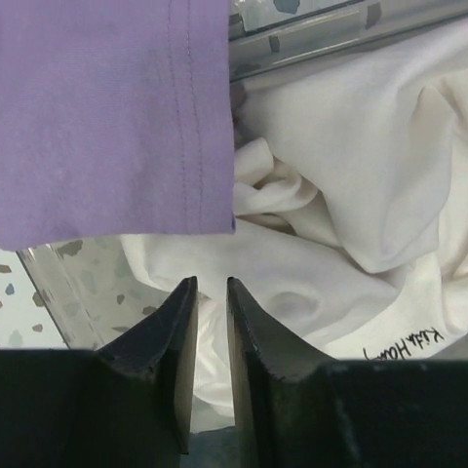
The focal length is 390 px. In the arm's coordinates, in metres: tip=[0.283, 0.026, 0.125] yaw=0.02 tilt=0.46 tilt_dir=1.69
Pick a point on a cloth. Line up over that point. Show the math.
Cloth: at (56, 119)
Going straight down, the gripper lands at: (214, 253)
Offset right in the picture ~ -0.060 m
Offset up in the picture ~ 0.060 m
Picture right, in the arm's axes = (cos(yaw), sin(yaw)) = (cos(0.02), sin(0.02)) = (1.000, 0.020)
Picture up, in the arm's axes = (-sin(yaw), cos(yaw)) = (-0.020, 1.000)
Move = offset right * picture right + offset up * picture up = -0.060 * (1.000, 0.020) + 0.060 * (-0.020, 1.000) = (-0.061, 0.059) m
Target = tip + move = (0.283, 0.026) + (-0.061, 0.059) = (0.222, 0.085) m
Length of the move = sqrt((-0.061)**2 + 0.059**2) = 0.085 m
Lined up before moving (within 0.02 m)? 0.085 >= 0.02, so no
